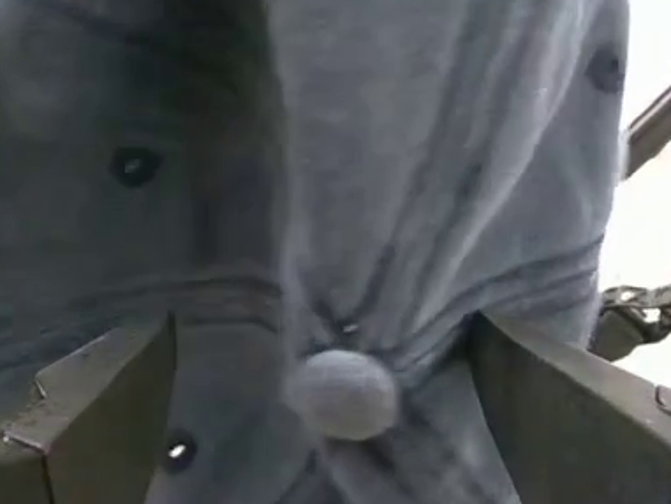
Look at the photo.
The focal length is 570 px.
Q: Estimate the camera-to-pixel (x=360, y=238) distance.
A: Roughly 95 mm
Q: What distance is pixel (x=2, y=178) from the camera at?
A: Roughly 92 mm
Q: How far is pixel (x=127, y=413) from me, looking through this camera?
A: Roughly 77 mm
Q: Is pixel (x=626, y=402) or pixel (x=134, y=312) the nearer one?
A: Pixel (x=626, y=402)
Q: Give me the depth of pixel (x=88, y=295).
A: Roughly 101 mm
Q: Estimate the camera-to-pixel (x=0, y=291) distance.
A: Roughly 97 mm
